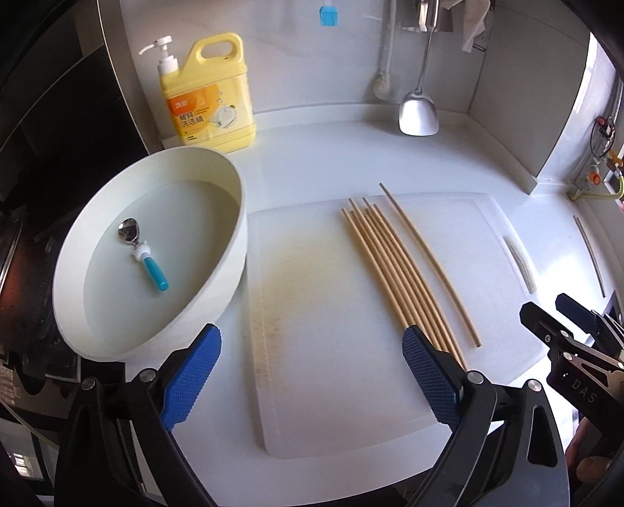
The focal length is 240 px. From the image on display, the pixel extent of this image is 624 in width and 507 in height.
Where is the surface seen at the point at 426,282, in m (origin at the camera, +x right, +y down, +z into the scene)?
(0.119, 0.024, 0.227)

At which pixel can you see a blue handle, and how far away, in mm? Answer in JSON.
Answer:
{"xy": [155, 273], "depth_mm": 205}

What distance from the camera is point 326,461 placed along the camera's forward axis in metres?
0.149

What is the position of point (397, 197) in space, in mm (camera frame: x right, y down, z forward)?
(114, -83, 298)

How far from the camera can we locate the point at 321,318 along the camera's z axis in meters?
0.215

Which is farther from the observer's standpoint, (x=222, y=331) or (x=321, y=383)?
(x=222, y=331)

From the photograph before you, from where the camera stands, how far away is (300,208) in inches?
11.34

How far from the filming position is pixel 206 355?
3.55 inches

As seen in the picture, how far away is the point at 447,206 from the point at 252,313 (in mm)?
284

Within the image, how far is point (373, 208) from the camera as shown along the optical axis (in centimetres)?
27.8

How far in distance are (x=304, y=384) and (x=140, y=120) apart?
46.5cm

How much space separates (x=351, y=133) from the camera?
1.322ft

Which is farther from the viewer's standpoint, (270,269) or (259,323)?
(270,269)

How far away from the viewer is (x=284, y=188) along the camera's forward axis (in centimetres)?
31.7

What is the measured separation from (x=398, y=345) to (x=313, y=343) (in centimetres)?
7.8

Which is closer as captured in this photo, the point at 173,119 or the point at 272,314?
the point at 272,314

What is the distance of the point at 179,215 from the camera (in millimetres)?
273

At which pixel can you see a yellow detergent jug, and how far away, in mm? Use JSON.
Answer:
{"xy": [213, 98], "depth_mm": 278}

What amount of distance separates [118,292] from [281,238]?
213mm

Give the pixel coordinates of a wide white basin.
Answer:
[234,218]
